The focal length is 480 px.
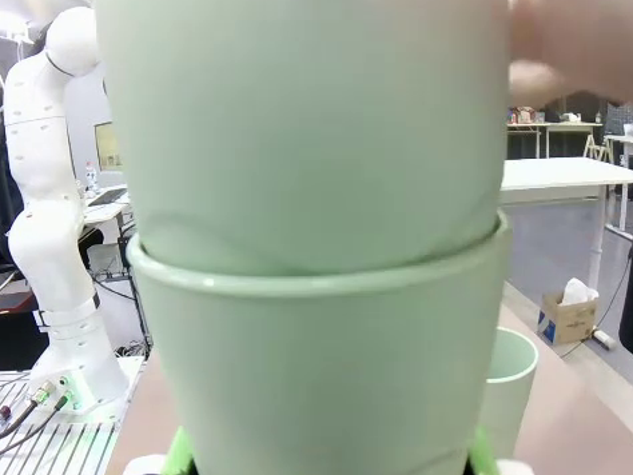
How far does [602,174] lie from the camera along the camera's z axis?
1.873 meters

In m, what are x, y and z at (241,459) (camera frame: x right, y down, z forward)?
(-0.014, 0.040, 0.080)

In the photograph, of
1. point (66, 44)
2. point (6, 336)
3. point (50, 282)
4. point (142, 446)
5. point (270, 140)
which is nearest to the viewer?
point (270, 140)

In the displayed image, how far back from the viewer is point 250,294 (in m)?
0.066

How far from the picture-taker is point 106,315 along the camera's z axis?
7.354 feet

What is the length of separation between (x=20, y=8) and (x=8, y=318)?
3.412m

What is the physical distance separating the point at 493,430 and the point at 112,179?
10.789 feet

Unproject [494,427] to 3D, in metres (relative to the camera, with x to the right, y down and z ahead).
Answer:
(0.140, 0.146, 0.334)

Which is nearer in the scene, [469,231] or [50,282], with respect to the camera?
[469,231]

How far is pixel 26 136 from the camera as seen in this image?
65.2 centimetres

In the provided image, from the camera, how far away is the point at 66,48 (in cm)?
62.7

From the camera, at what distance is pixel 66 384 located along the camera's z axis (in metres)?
0.773

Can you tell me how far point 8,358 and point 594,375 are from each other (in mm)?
2798

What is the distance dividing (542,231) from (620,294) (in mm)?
1408

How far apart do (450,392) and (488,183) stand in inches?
1.43

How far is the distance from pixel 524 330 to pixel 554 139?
605.5cm

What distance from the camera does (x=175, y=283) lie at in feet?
0.231

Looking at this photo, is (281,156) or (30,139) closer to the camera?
(281,156)

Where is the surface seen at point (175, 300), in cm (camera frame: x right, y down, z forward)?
(-2.2, 1.0, 7.2)

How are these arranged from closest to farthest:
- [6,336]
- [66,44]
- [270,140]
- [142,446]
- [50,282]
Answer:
[270,140]
[142,446]
[66,44]
[50,282]
[6,336]

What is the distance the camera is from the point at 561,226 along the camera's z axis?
4.078 m

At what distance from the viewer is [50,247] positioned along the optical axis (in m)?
0.693

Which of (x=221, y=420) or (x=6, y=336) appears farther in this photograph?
(x=6, y=336)
